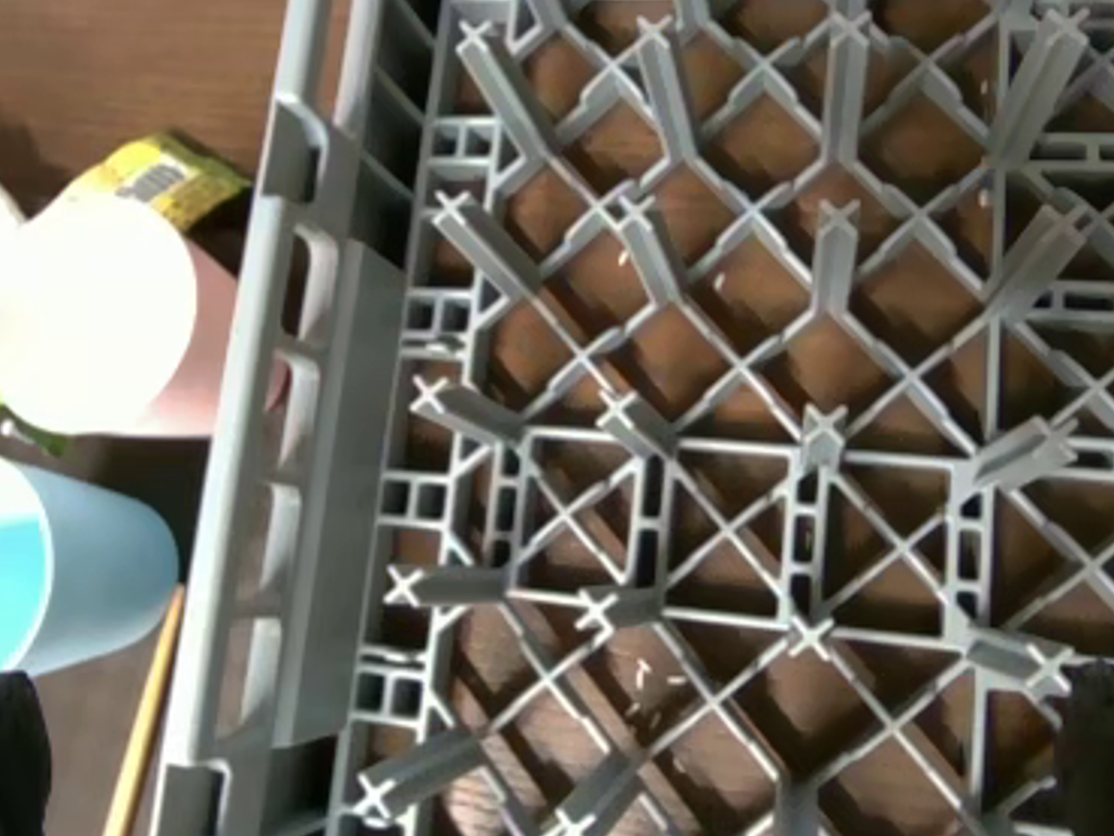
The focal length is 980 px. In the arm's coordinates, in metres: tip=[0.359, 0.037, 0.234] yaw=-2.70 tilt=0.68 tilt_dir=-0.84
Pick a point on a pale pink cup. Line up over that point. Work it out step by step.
Pale pink cup: at (110, 309)
Spot straight below the gripper: (729, 654)
Gap right in the image ~ -0.183 m
Gap up in the image ~ 0.105 m
Image right, in the arm's axes = (cos(yaw), sin(yaw)) = (cos(-2.70), sin(-2.70)) = (-0.904, -0.427)
Image up, in the arm's axes = (-sin(yaw), cos(yaw)) = (0.427, -0.904)
Move = gap right * image right + gap up * image up = -0.183 * (-0.904, -0.427) + 0.105 * (0.427, -0.904) = (0.210, -0.017) m
Target = tip + move = (0.359, 0.037) + (0.210, -0.017) = (0.569, 0.020) m
Distance to move = sqrt(0.210**2 + (-0.017)**2) = 0.211 m
Already lined up (within 0.02 m)? 0.211 >= 0.02, so no
